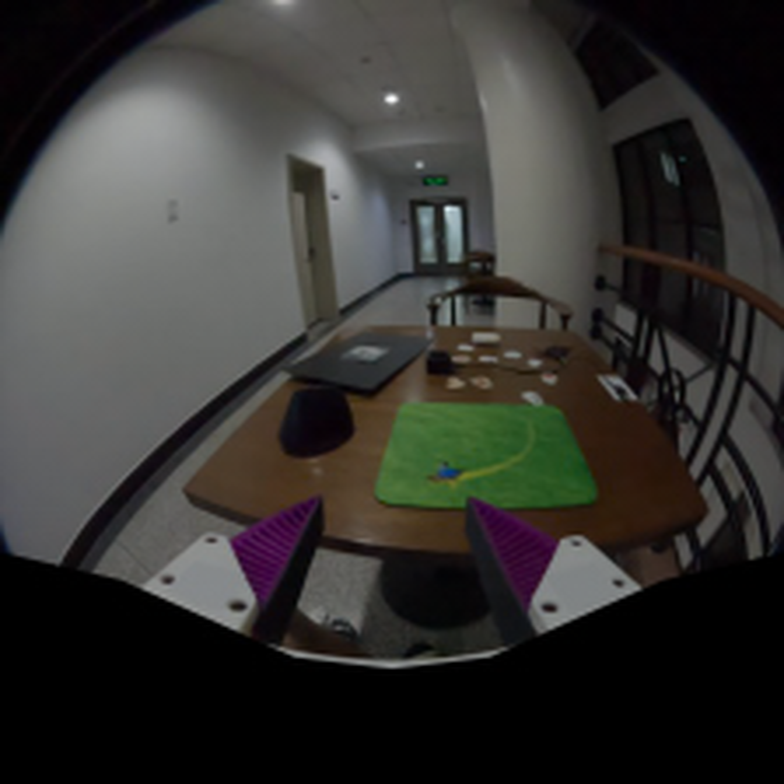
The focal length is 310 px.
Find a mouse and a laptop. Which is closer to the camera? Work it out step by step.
Mouse: pixel (316, 418), depth ≈ 39.8 cm
Laptop: pixel (351, 358), depth ≈ 65.4 cm
Depths: 39.8 < 65.4
Closer: mouse
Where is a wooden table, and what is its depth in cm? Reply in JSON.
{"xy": [264, 474], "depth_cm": 36.0}
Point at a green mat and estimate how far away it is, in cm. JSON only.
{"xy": [474, 453], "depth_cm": 37.0}
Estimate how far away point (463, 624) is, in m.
0.713
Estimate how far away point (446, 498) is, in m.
0.307
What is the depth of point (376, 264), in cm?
532.3
